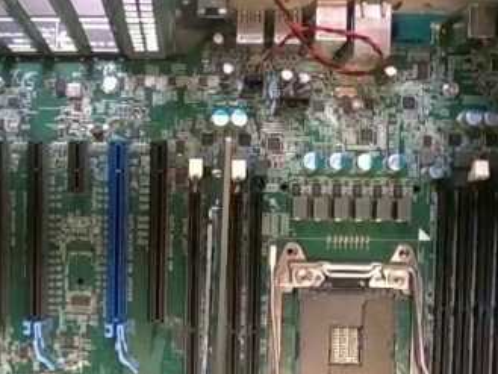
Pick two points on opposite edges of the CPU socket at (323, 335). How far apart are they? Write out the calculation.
True size: about 7.2 cm
Edge pixels: (271, 335), (413, 335)
Size in pixels = 413 - 271 = 142 px
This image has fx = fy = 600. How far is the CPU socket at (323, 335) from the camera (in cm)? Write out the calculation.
Distance from the camera = focal length * true size / size in pixels = 600 * 7.2 / 142 = 30.4 cm
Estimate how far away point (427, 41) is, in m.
0.293
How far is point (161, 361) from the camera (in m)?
0.305
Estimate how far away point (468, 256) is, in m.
0.295
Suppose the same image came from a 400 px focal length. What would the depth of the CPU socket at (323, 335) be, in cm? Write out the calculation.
Distance from the camera = focal length * true size / size in pixels = 400 * 7.2 / 142 = 20.3 cm
